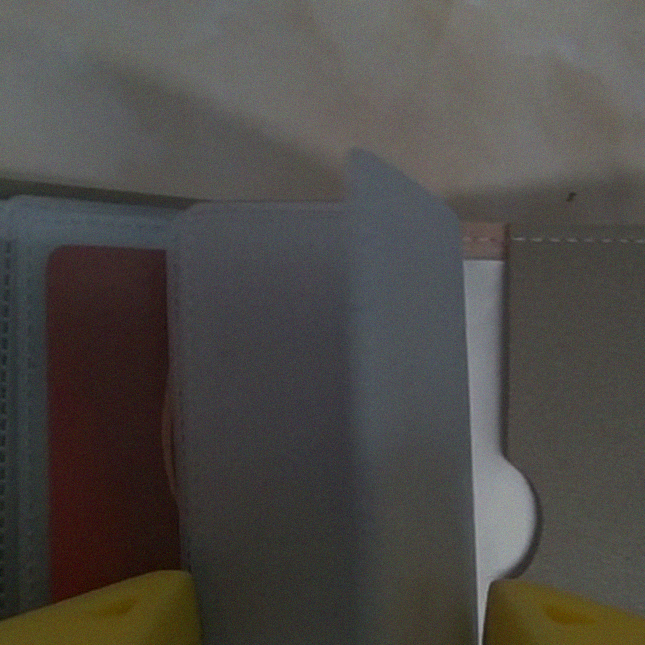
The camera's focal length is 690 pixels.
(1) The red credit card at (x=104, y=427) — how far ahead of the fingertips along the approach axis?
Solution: 16 millimeters.
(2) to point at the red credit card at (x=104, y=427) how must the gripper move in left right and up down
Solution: Left 35 millimeters and up 19 millimeters.
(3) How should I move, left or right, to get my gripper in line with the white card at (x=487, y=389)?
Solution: Right.
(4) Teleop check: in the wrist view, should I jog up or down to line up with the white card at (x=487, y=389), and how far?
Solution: Up 16 millimeters.
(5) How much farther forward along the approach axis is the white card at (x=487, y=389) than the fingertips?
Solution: 34 millimeters.
